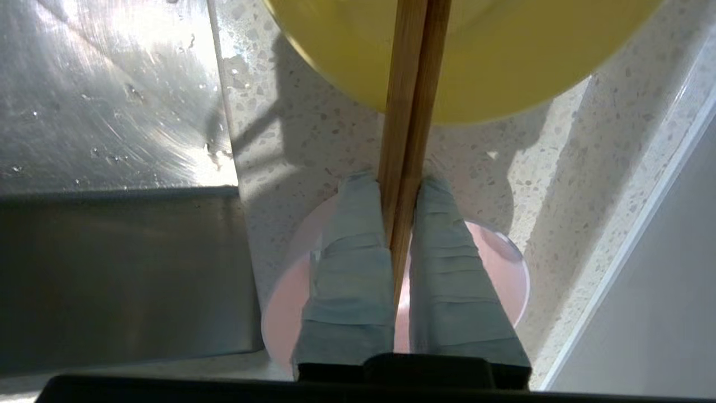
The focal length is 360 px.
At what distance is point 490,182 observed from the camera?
17.8 centimetres

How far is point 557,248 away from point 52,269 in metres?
0.422

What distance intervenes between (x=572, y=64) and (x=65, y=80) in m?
0.395

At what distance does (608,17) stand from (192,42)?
309 mm

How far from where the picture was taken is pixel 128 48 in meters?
0.311

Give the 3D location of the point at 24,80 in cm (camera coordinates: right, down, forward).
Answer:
(-29.7, -10.8, 31.6)

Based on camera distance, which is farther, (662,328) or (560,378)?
(560,378)

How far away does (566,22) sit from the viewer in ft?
0.385

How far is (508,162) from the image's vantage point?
6.80 inches

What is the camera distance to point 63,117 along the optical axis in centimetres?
33.4

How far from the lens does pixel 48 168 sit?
356mm

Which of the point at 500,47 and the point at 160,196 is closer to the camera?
the point at 500,47

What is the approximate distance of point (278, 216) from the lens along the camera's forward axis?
0.577ft

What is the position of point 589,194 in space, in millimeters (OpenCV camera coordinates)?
(112, -4, 174)

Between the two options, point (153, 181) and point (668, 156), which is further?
point (153, 181)

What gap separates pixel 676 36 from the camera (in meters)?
0.132

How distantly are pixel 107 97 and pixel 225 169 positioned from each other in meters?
0.121
